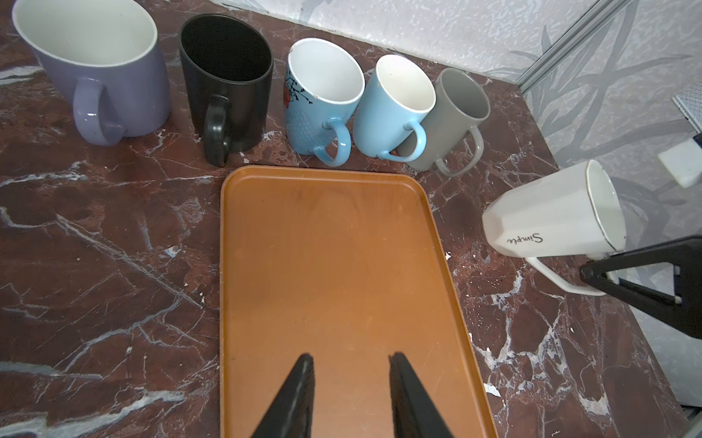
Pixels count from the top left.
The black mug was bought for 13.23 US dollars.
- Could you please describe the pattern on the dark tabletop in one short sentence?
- The tabletop has a marbled pattern of pale veins on dark reddish brown.
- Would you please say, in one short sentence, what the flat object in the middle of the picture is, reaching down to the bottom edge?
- It is an orange-brown tray with a raised rim.
- Can you tell me whether the grey mug @ 453,116 or the white mug @ 553,213 is closer to the camera?
- The white mug.
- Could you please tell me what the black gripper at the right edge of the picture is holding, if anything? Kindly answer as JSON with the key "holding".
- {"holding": "white mug"}
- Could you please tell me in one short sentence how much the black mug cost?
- The black mug cost 13.23 US dollars.
